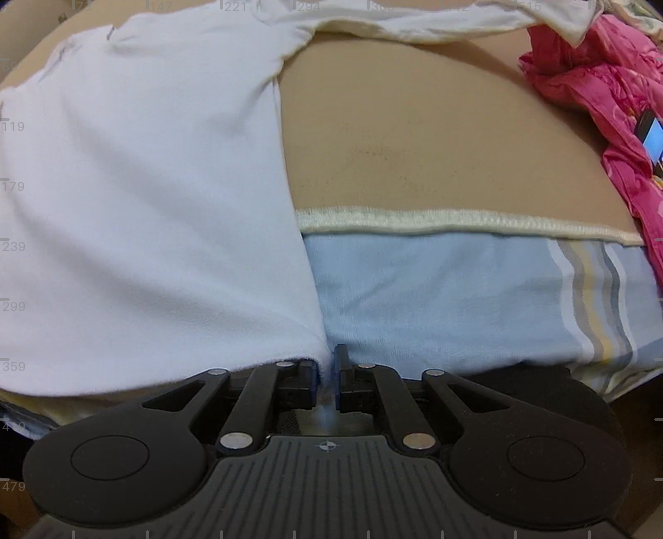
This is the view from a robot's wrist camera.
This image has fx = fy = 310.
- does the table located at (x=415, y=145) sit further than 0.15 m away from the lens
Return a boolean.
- True
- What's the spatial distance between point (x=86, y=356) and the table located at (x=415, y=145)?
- 0.280 m
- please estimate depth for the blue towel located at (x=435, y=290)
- 0.183 m
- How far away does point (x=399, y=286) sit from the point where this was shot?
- 0.184 m
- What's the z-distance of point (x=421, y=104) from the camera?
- 0.254 m
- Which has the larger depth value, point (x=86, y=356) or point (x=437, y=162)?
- Point (x=437, y=162)
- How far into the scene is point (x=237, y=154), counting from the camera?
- 0.197 m
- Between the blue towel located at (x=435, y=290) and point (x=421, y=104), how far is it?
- 0.191 m
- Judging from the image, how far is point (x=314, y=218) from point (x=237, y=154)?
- 0.073 m
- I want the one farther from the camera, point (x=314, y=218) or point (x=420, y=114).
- Point (x=420, y=114)
